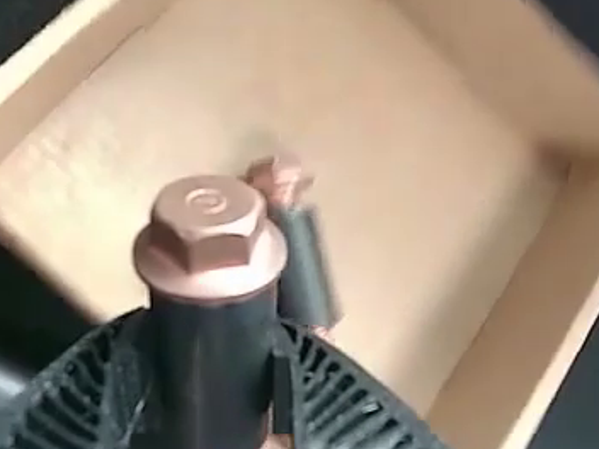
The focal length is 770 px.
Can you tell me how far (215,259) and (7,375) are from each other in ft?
0.344

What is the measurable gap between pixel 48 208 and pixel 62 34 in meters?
0.053

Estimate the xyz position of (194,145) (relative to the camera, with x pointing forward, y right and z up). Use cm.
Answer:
(22.8, -3.1, 2.4)

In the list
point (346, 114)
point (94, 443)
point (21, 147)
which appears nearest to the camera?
point (94, 443)

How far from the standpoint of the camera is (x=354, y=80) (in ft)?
0.835

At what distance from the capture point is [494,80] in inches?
10.62

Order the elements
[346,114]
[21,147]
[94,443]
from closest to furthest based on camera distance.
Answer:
[94,443] → [21,147] → [346,114]

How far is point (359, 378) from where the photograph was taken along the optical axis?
0.111 metres

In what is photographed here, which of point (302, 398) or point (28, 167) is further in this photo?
point (28, 167)

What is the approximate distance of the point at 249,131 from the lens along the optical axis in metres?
0.236

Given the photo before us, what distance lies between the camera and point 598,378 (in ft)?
0.927

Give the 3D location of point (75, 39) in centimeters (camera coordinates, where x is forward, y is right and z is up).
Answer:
(17.9, -5.3, 4.4)

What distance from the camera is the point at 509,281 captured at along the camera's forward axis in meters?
0.262

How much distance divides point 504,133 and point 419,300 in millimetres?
71

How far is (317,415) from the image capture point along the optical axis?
10.3 cm

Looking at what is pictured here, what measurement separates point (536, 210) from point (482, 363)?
64 millimetres

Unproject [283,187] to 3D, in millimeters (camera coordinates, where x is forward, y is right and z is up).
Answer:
(226, -5, 11)

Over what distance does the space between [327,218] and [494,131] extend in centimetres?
7.5

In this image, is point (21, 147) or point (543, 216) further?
point (543, 216)

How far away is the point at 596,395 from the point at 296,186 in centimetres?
13.9

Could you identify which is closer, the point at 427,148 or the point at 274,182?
the point at 274,182

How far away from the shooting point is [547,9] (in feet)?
0.990

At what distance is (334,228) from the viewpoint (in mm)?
243
